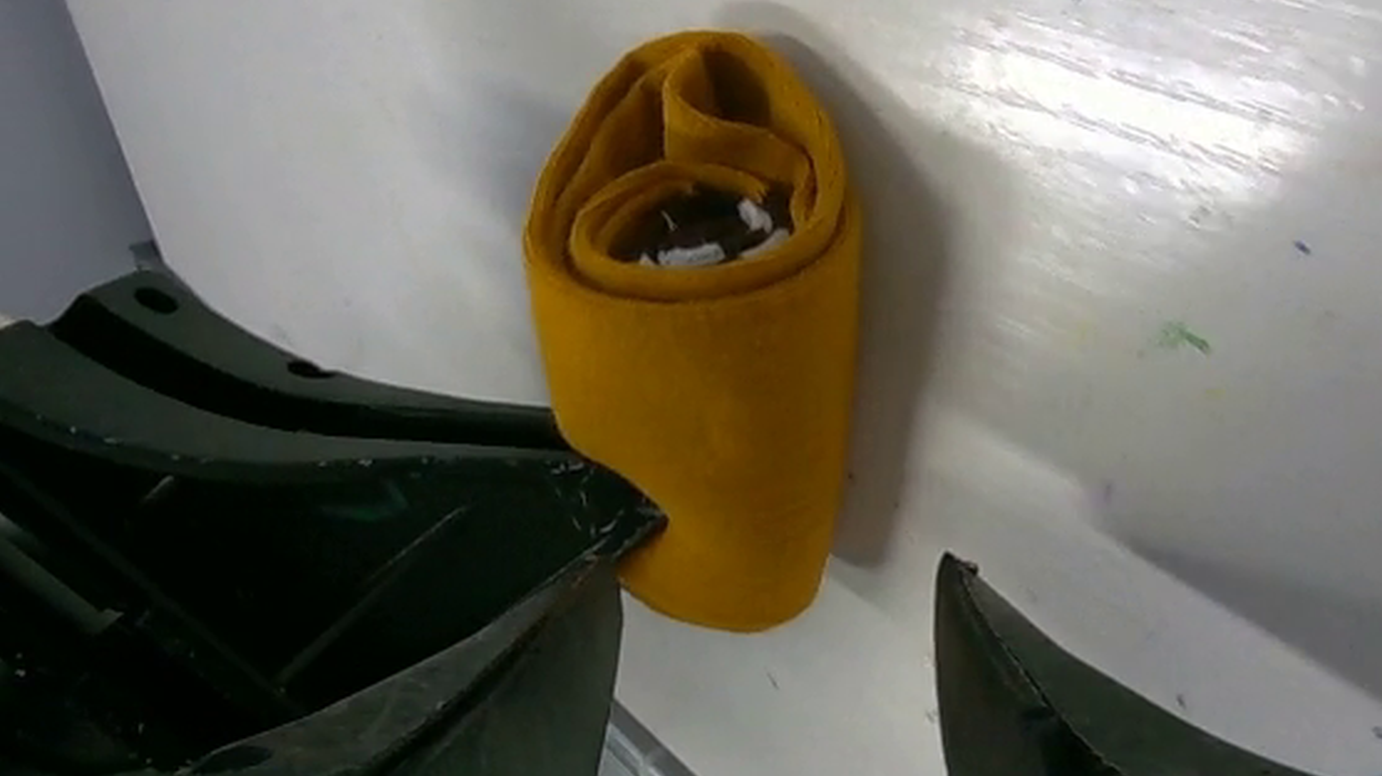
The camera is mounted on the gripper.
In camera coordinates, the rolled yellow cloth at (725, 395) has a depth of 15.7 centimetres.
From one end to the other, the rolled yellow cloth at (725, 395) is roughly 10.7 centimetres.
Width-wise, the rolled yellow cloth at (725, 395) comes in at 5.2 centimetres.
